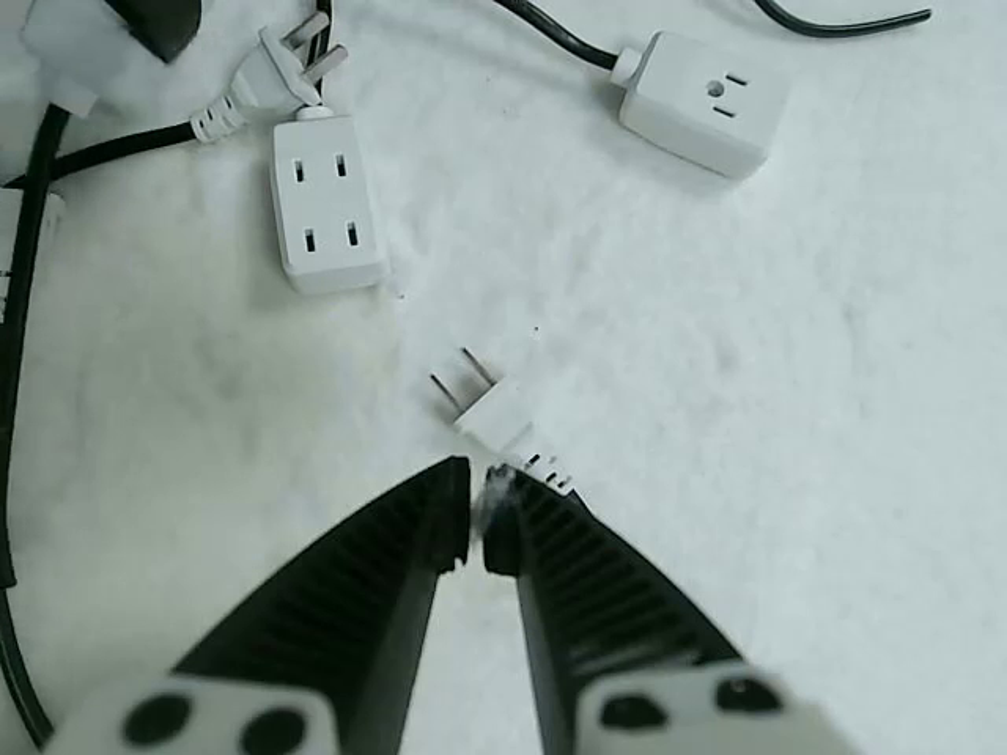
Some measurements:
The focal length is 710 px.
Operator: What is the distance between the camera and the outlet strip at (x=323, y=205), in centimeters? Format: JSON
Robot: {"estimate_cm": 20.5}
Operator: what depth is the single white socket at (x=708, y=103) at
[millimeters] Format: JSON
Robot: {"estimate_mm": 221}
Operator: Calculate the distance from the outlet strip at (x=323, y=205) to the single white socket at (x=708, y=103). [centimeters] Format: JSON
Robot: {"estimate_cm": 12.1}
